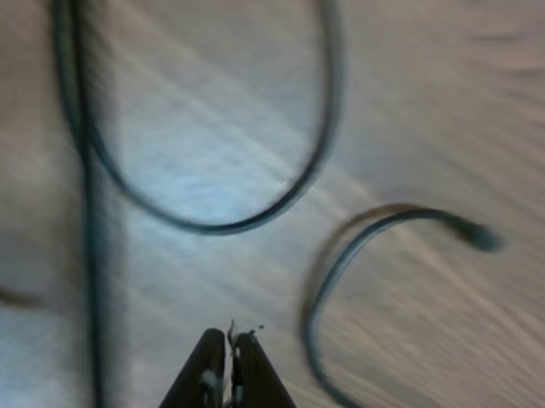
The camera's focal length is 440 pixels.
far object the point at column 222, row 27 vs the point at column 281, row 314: The point at column 281, row 314.
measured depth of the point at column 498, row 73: 24.6 centimeters.
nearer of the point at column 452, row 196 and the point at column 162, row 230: The point at column 162, row 230.
